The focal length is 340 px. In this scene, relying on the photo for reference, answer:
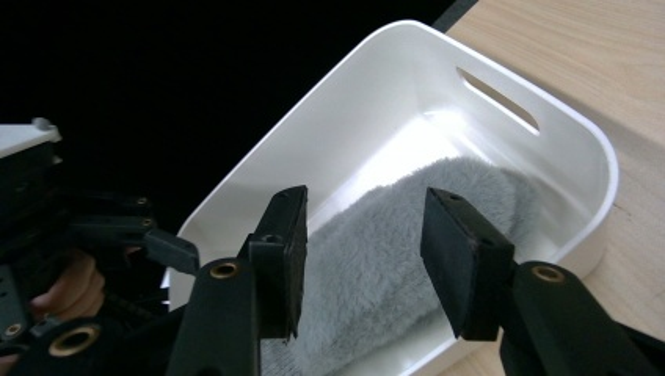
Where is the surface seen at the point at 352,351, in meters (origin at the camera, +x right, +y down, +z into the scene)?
(0.013, 0.100, 0.209)

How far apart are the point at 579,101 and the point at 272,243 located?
26.0 centimetres

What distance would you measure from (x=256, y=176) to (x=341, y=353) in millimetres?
161

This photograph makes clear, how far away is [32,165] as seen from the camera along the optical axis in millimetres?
195

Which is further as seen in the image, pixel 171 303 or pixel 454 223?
pixel 171 303

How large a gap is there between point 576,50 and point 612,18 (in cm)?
3.1

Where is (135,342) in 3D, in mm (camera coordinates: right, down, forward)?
(-35, 28, 61)

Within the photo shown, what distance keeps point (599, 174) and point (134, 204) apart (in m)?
0.270

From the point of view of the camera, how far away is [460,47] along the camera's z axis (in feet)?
0.642

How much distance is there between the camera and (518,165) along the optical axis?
0.788ft

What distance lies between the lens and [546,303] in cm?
6.1

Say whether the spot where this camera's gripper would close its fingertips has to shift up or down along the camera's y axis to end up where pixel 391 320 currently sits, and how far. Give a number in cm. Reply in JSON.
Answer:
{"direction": "down", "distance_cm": 7.0}

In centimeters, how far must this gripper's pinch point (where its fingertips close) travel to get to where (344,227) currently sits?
13.1

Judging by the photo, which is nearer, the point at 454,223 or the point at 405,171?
the point at 454,223

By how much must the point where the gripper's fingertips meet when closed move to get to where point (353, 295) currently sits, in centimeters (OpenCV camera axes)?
(0.5, 5.7, 9.6)

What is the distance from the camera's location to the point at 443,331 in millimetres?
226

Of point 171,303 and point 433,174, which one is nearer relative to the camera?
point 433,174

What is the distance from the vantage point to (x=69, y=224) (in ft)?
0.703

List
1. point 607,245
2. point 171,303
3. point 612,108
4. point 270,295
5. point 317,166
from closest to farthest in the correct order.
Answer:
point 270,295, point 607,245, point 612,108, point 171,303, point 317,166

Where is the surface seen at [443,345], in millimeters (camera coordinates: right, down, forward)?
(45, 63, 137)

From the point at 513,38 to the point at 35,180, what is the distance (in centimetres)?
36.9

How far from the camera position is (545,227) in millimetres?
217

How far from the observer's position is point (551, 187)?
219 millimetres

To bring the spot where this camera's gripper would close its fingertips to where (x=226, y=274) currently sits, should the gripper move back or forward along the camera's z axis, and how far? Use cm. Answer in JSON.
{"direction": "back", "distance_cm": 4.1}

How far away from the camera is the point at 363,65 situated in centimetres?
26.4

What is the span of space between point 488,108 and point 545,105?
0.241ft

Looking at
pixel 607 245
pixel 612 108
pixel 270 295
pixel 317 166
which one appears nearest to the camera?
pixel 270 295
